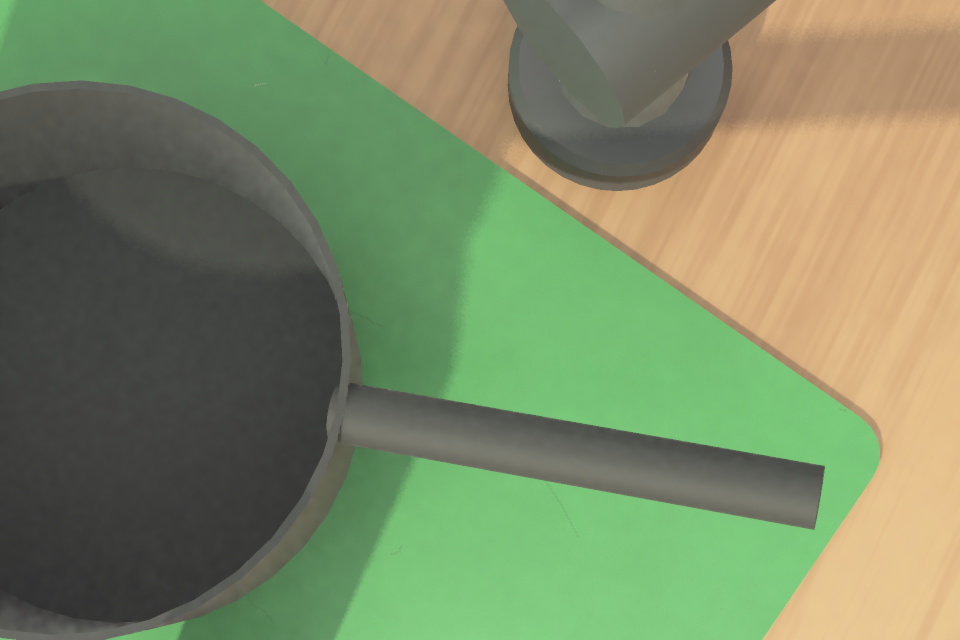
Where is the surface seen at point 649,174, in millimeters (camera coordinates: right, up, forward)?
(69, 59, 765)

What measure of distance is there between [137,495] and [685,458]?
24.7cm

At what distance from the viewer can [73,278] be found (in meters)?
0.781

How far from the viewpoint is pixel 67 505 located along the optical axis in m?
0.767

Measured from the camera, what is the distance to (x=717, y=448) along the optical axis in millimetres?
641

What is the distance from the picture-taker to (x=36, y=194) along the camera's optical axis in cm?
78.6

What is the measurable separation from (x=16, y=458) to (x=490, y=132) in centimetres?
23.8

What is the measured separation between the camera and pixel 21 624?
0.681 m

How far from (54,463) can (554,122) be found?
246 mm

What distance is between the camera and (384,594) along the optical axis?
2.510 feet

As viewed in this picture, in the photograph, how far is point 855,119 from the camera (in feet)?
2.615

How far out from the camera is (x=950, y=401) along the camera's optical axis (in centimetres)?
77.9

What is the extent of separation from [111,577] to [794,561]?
0.909 ft

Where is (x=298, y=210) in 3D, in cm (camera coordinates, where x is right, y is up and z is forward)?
(-6.6, 4.0, 68.0)

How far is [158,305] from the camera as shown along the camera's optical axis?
0.779 m

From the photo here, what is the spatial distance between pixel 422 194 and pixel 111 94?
156 mm

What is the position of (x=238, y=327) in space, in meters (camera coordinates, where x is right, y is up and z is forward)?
(-0.100, -0.003, 0.777)

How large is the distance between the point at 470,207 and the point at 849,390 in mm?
175
